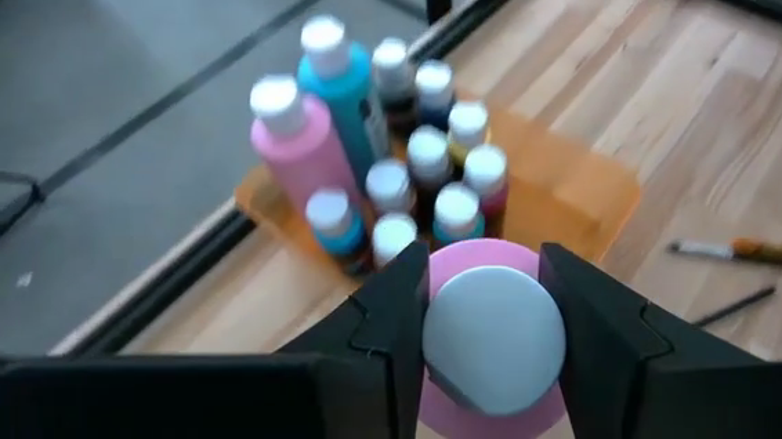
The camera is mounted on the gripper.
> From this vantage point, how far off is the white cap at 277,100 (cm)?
Close to 24.7 centimeters.
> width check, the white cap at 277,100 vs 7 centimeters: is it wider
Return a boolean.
false
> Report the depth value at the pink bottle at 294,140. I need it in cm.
It's roughly 26.3 centimeters from the lens.
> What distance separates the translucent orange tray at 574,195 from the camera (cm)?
Maybe 38.3 centimeters.
